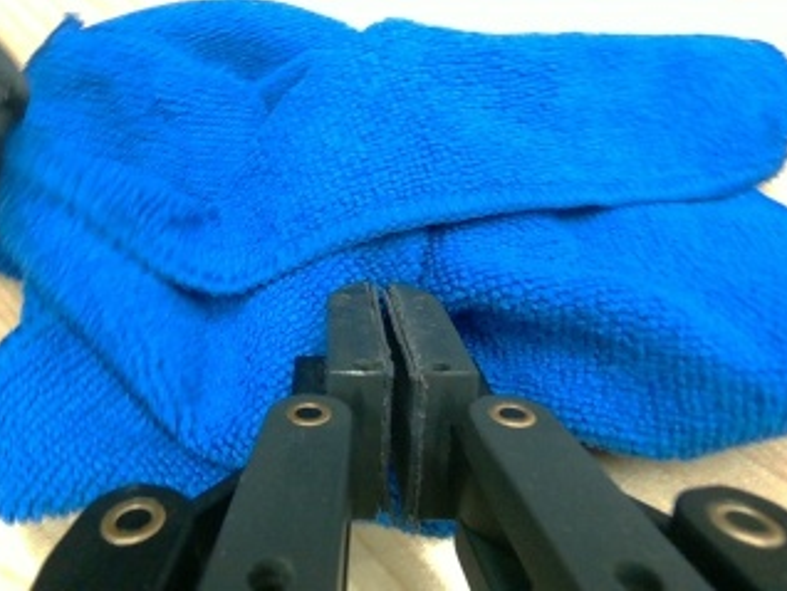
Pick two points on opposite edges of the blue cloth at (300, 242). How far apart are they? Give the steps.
Physical span ~ 17.3 cm
Endpoints: (2, 270), (765, 199)
Span in the image = sqrt((765 - 2)**2 + (270 - 199)**2) = 766 px
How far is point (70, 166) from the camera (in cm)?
11.7
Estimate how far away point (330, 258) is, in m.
0.096
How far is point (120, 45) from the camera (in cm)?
13.6
